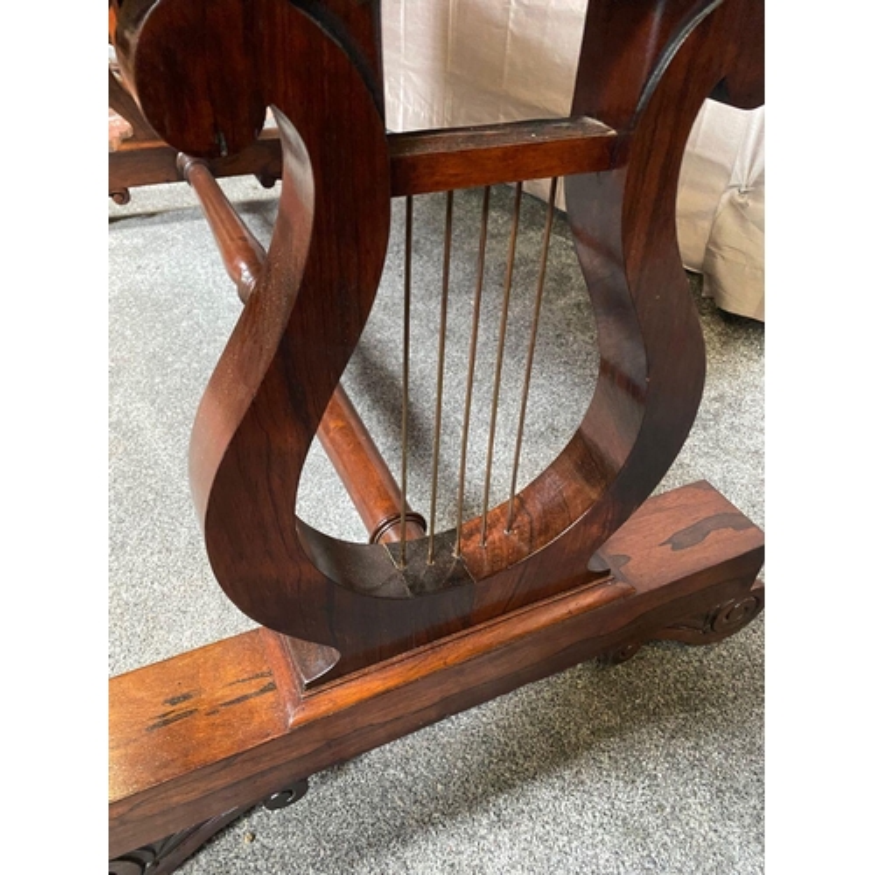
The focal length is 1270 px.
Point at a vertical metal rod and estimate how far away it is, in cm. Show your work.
Position in the image: (440, 377)
Endpoints: (429, 562), (450, 191)
Apparent size = √((450 - 429)² + (562 - 191)²) = 372 px
True size ≈ 26.0 cm
Depth = focal length · true size / apparent size = 1270 · 26.0 / 372 = 88.8 cm
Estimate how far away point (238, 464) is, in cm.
91.0
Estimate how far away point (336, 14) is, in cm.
78.8
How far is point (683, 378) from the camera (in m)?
1.044
